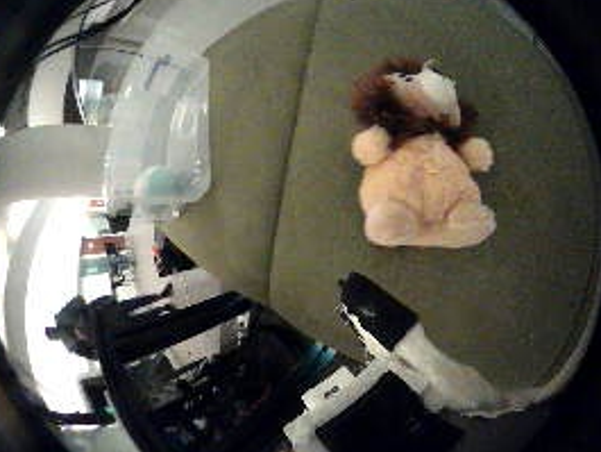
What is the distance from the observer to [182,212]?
1.286ft

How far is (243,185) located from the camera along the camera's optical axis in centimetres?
26.5

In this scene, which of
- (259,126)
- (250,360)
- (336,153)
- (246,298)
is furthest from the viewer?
(250,360)

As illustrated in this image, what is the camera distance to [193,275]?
52.11 inches

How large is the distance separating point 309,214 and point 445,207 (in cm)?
15.1

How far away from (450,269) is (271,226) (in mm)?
225

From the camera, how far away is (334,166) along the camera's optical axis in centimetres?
19.1

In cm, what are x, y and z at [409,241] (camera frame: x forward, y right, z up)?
(9.2, 6.5, -0.9)

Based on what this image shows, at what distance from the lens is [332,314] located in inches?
7.99

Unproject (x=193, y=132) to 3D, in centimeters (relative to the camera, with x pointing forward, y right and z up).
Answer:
(25.8, -19.5, 17.4)

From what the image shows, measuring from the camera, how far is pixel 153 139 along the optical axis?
0.39 metres

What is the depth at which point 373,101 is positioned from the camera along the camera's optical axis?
8.8cm

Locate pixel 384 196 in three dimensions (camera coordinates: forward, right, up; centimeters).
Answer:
(9.4, 4.9, 1.7)

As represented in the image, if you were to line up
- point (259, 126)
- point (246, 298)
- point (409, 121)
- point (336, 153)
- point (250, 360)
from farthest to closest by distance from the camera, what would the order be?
point (250, 360) > point (246, 298) > point (259, 126) > point (336, 153) > point (409, 121)

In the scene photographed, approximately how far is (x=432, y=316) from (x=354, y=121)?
0.23m

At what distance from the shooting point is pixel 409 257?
0.15 meters

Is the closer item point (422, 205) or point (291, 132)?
point (422, 205)

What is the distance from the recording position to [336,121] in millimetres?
184

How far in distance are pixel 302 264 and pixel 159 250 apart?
1964 millimetres

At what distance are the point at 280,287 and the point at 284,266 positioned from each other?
3.6 centimetres

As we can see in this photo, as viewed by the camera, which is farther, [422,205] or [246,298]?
[246,298]

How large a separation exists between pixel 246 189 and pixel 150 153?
1.387ft
